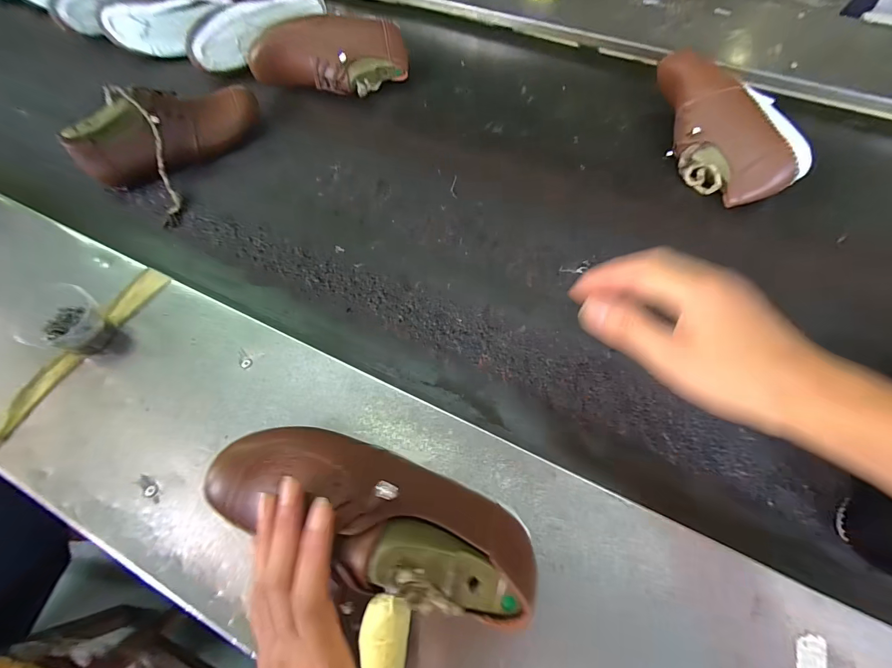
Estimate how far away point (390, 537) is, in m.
0.231
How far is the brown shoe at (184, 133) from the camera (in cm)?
53.5
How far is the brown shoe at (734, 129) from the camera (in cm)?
51.7
